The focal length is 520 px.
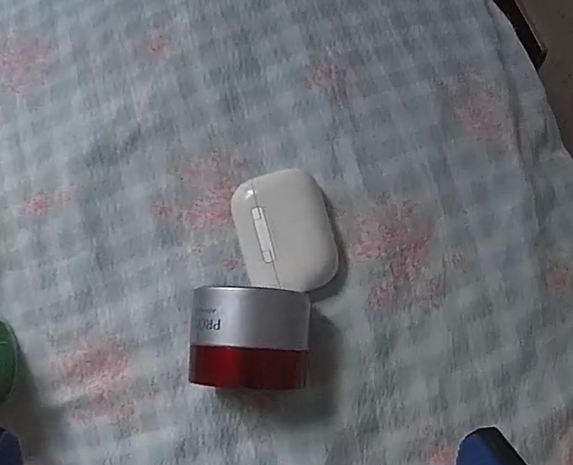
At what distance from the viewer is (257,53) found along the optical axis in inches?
10.62

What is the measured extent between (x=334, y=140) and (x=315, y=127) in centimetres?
1.2

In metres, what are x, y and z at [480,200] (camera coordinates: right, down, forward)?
(0.098, -0.018, 0.248)

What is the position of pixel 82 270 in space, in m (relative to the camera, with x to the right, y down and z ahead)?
(-0.107, 0.019, 0.255)

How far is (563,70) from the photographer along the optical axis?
419 mm

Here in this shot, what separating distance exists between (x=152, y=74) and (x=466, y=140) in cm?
17.2

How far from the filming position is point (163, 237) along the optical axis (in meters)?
0.255

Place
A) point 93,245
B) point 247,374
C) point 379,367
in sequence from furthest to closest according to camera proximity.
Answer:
point 93,245 → point 379,367 → point 247,374

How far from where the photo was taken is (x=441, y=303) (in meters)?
0.240

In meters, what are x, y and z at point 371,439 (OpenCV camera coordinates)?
(0.042, 0.097, 0.229)

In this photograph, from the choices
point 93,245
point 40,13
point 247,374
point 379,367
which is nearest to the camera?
point 247,374

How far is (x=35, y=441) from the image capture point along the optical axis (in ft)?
0.795

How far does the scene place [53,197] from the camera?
263 millimetres

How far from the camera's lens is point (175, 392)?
240 mm

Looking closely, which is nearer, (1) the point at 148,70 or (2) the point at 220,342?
(2) the point at 220,342

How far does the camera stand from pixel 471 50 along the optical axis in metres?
0.271

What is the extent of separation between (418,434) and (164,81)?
0.739ft

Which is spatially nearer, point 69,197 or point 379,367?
point 379,367

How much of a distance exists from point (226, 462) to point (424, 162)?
0.586ft

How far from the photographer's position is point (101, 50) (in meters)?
0.277

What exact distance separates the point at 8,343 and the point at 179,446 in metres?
0.110

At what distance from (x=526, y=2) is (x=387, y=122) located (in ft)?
1.034

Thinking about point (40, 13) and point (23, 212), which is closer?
point (23, 212)
